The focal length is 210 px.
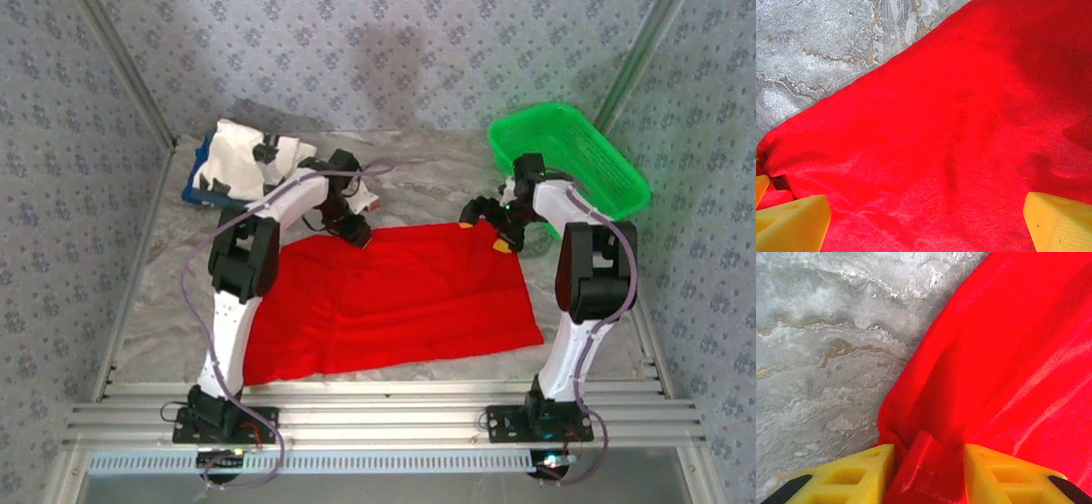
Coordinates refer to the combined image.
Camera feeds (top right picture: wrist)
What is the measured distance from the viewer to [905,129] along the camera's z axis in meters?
0.144

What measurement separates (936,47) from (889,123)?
6.7cm

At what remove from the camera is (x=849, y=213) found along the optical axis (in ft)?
0.728

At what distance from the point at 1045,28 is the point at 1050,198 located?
6.7 cm

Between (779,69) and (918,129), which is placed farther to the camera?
(779,69)

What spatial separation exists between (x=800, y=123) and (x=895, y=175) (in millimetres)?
118

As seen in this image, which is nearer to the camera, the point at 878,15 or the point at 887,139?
the point at 878,15

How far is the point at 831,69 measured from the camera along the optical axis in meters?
0.161

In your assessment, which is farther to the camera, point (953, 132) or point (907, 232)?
point (907, 232)

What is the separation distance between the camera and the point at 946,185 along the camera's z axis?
0.474 feet

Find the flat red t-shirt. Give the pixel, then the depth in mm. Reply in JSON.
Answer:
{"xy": [955, 131], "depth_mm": 125}

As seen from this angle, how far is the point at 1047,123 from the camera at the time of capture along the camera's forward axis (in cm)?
8.9

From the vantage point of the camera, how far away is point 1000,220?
0.132 m

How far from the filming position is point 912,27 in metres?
0.117

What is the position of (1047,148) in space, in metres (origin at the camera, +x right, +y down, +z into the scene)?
(0.059, 0.011, 0.098)

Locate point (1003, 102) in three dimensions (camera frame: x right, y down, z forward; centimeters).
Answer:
(3.8, -1.2, 9.8)

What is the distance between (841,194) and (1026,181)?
7.03 inches

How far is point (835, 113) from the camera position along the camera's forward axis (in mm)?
172
